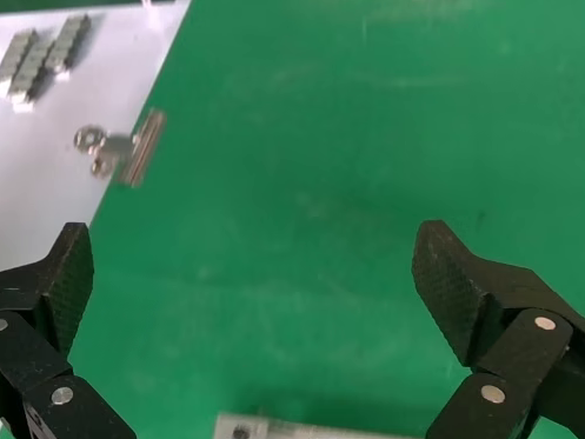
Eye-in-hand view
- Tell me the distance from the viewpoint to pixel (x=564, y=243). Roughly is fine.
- about 31 centimetres
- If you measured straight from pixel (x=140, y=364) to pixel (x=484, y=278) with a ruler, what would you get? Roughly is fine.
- about 20 centimetres
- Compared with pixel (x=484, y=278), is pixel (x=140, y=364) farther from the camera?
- yes
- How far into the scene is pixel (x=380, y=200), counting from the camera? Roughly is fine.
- about 33 centimetres
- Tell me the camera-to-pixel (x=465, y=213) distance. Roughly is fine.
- about 33 centimetres
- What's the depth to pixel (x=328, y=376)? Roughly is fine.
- about 26 centimetres
